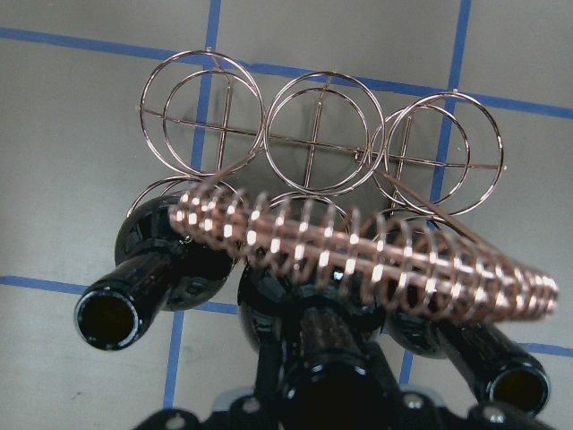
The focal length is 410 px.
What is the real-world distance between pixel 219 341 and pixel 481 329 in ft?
0.958

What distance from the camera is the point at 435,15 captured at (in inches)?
15.47

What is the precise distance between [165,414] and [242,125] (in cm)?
32.6

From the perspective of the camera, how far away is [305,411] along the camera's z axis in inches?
4.52

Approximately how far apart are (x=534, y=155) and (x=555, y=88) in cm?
6.7

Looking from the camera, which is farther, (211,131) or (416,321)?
(211,131)

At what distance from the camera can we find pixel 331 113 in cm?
40.0

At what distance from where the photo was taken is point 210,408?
1.401 ft

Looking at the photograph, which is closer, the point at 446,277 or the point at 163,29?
the point at 446,277

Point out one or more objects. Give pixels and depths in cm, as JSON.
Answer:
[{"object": "twisted handle bar", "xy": [359, 260], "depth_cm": 10.1}]

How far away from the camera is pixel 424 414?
10.7cm

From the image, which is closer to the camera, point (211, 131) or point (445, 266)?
point (445, 266)

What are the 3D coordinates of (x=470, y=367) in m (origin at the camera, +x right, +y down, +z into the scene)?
(0.077, 0.067, 0.177)

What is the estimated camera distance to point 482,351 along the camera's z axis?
0.573ft

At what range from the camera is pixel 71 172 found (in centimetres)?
40.2

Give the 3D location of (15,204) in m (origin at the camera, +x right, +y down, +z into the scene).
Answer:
(-0.271, -0.008, 0.404)

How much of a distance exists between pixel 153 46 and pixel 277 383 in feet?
1.184

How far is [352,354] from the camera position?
125 millimetres
